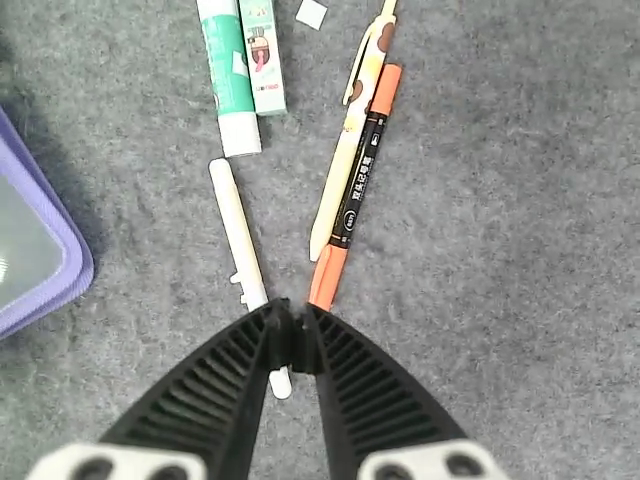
Estimate depth: the green glue stick at (228, 80). Report lengths in cm. A rough figure will do. 22
Estimate the distance that separates the green glue stick at (228, 80) and the cream pen at (350, 140). Report lengths in cm. A rough figure will do. 7
For this image, is the white pen at (240, 235) less than 40 cm away from the camera? yep
So how far away from us is the cream pen at (350, 140) in this picture (cm)? A rough figure will do. 24
Check: the spot at pixel (552, 351) nearer than 52 cm to camera? yep
how far the eraser at (262, 55) from the spot at pixel (596, 146)
Report lengths in cm. A rough figure will do. 18
What depth would a depth sensor at the camera report for the eraser at (262, 55) (cm)? A rough figure will do. 22
I need the actual distance from the orange marker at (358, 185) to the white pen at (240, 235), not the on-screen one. Report lengths in cm. A rough figure will do. 7
